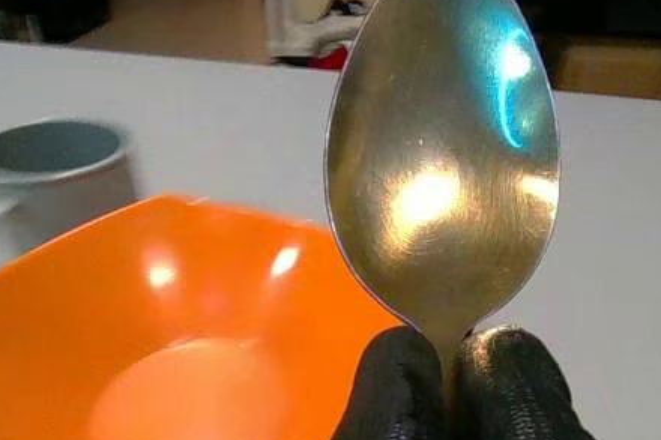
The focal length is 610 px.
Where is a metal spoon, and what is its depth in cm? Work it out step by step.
Location: (445, 164)
Edge pixels: (325, 156), (559, 156)
Span in pixels = 559 - 325 = 234 px
True span ≈ 4.5 cm
Distance from the camera = focal length * true span / span in pixels = 610 * 4.5 / 234 = 11.7 cm
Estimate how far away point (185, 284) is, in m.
0.295
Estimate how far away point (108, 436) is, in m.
0.249
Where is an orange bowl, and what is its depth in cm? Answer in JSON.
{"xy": [149, 376], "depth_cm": 27.6}
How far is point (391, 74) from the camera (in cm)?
11.4
